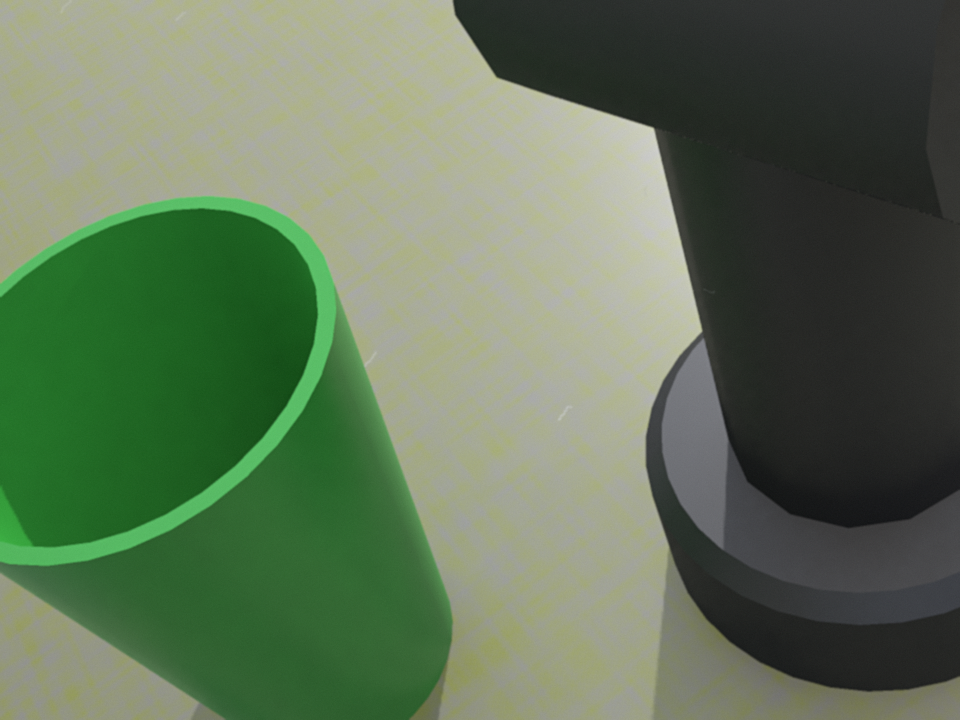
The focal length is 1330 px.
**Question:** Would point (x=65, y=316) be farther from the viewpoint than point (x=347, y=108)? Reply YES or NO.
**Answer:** NO.

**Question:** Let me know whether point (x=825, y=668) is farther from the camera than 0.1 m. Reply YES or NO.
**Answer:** YES.

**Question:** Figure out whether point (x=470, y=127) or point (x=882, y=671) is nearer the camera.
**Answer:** point (x=882, y=671)

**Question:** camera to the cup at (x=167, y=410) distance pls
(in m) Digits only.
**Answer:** 0.267

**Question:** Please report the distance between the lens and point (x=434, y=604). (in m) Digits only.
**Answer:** 0.269

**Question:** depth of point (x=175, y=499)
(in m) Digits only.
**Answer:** 0.276

